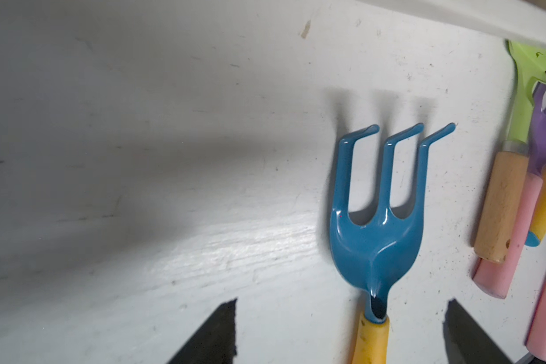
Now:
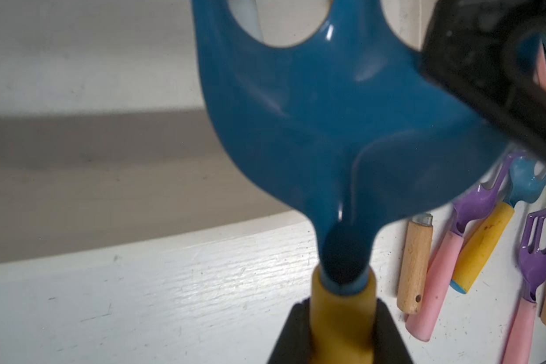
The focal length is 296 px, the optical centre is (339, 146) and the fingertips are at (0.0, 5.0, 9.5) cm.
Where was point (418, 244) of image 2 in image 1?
[514, 177]
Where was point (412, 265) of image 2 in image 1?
[505, 202]
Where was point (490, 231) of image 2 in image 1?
out of view
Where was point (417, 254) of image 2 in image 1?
[512, 189]
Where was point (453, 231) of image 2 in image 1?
[533, 172]
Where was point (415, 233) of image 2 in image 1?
[510, 166]
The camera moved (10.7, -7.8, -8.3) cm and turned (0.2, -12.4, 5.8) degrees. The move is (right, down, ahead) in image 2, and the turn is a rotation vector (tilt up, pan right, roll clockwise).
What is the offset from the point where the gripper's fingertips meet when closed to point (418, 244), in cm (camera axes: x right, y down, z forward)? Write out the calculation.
In image 1: (514, 177)
Lens distortion: small
With the camera's turn undone = (514, 177) rotated by (-0.2, 12.4, -5.8) degrees = (618, 159)
Parallax in x = 618 - 418 = 200 px
Pixels from centre = 618 - 339 = 279 px
Depth = (focal length * move right - pixels from centre * move ahead) / parallax = (296 * 10.7 - 279 * (-8.3)) / 200 = (3167.2 - (-2315.7)) / 200 = 5482.9 / 200 = 27.4 cm
Right of the camera ~ 7.3 cm
Down from the camera ~ 8.5 cm
From the fingertips = (right, down, depth) - fingertips = (7.3, 8.5, 27.4) - (0.0, 5.0, 9.5) = (7.3, 3.5, 17.9) cm
Between the fingers? no
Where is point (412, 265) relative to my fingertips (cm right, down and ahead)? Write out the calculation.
In image 1: (505, 202)
Lens distortion: small
With the camera's turn undone = (505, 202) rotated by (-0.2, 12.4, -5.8) degrees = (609, 189)
Parallax in x = 609 - 412 = 197 px
Pixels from centre = 609 - 339 = 270 px
Depth = (focal length * move right - pixels from centre * move ahead) / parallax = (296 * 10.7 - 270 * (-8.3)) / 197 = (3167.2 - (-2241)) / 197 = 5408.2 / 197 = 27.5 cm
Right of the camera ~ 6.7 cm
Down from the camera ~ 10.3 cm
From the fingertips = (right, down, depth) - fingertips = (6.7, 10.3, 27.5) - (0.0, 5.0, 9.5) = (6.7, 5.3, 18.0) cm
Between the fingers? no
